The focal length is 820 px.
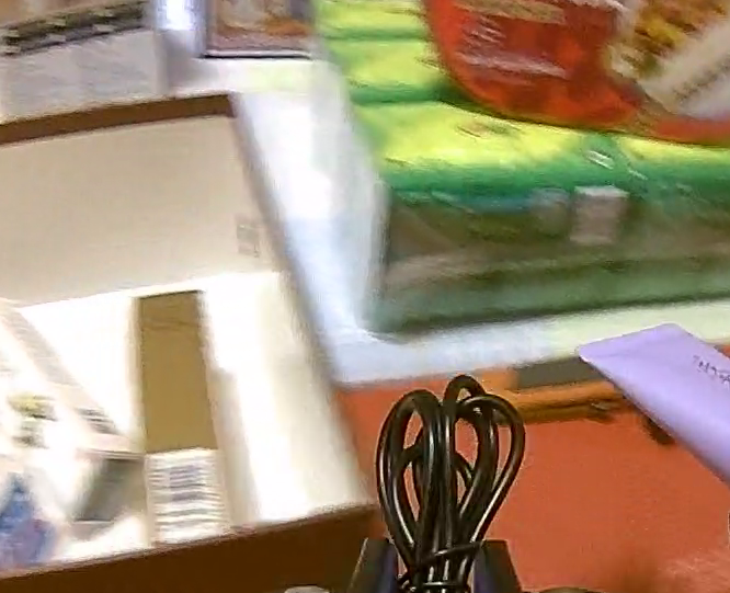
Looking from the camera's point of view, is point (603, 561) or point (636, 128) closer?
point (603, 561)

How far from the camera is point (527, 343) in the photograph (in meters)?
0.435

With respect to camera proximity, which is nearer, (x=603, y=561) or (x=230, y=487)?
(x=230, y=487)

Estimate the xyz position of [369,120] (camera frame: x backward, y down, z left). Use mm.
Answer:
(-420, -92, -2)

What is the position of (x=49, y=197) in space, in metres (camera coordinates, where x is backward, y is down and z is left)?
(-0.390, -0.051, 0.159)

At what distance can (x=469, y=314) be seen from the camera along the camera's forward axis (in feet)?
1.432

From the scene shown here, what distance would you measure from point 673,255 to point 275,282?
9.40 inches

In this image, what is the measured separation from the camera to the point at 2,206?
38.4 centimetres

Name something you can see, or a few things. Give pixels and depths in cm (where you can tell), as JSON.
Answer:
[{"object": "red oval tin", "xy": [608, 14], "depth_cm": 39.6}, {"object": "green shrink-wrapped pack", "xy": [575, 201], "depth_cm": 39.8}, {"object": "coiled black cable", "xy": [449, 497]}]

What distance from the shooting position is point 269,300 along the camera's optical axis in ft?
1.146

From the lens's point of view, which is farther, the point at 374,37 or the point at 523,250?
the point at 374,37

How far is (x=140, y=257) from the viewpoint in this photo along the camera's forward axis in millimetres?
432

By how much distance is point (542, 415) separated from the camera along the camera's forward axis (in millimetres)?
398

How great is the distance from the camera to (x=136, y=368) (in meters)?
0.326

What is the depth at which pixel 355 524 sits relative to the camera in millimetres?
217

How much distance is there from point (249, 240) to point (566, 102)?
7.12 inches

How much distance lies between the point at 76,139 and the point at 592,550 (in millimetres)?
308
